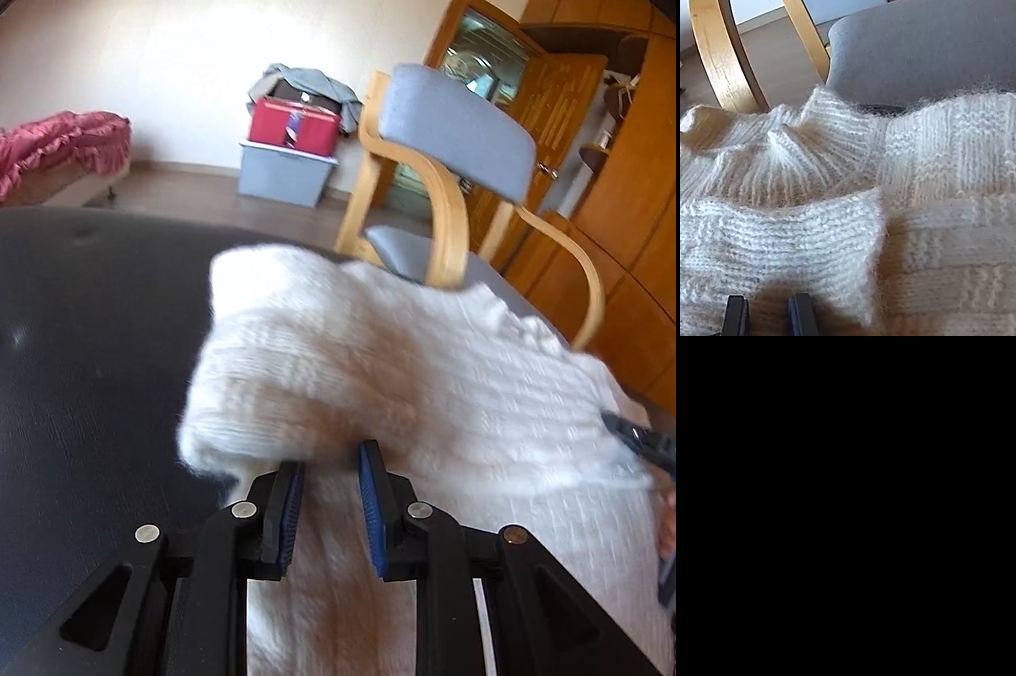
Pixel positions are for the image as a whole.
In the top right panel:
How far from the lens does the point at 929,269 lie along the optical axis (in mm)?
109

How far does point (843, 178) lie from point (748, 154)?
2.31 inches

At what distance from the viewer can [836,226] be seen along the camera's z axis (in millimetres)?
122

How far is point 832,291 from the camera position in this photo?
0.360ft

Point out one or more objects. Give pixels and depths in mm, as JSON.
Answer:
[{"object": "collar", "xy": [789, 147], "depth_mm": 179}, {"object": "sleeve cuff", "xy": [849, 226], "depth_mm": 121}]

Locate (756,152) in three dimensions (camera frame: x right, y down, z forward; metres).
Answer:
(-0.048, -0.008, 0.191)

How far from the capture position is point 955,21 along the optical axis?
0.460 metres

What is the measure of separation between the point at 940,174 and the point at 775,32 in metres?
2.165

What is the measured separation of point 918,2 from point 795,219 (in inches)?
20.52

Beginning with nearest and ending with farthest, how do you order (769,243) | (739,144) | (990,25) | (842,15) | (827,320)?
1. (827,320)
2. (769,243)
3. (739,144)
4. (990,25)
5. (842,15)

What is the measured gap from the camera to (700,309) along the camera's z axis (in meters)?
0.117

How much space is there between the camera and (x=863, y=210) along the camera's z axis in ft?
0.403

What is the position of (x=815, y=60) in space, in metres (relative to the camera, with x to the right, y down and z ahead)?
(-0.053, -0.199, 0.666)

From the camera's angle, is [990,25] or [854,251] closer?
[854,251]

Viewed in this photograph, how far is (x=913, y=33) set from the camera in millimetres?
469

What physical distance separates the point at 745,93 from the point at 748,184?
15.3cm

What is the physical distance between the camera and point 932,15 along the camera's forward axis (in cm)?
49.3

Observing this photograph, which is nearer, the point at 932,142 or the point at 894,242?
the point at 894,242
